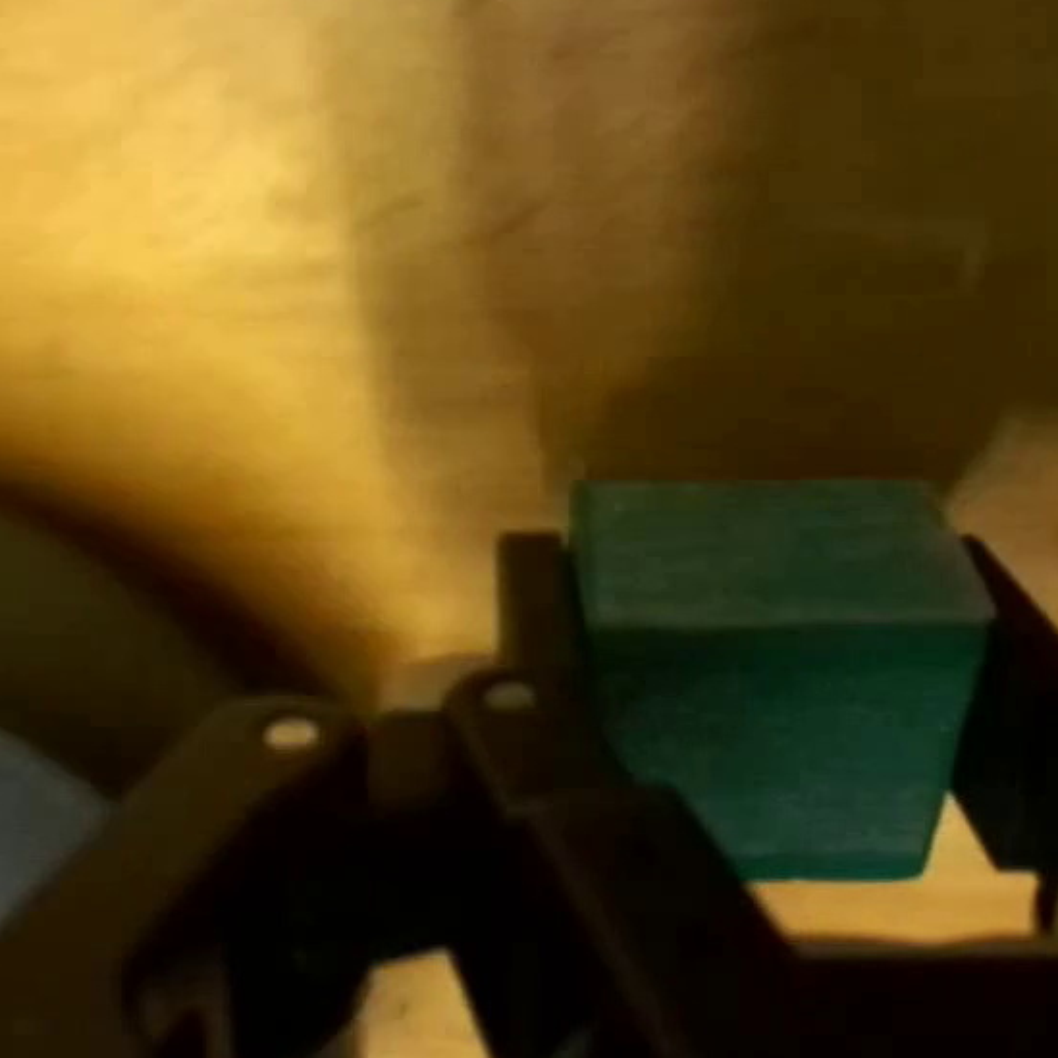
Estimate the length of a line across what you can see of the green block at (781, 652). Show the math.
Physical span ≈ 4.5 cm
Endpoints: (781, 482), (781, 879)
Span in the image = 879 − 482 = 397 px
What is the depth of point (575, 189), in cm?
18.0
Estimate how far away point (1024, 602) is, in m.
0.149
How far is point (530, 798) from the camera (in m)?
0.103
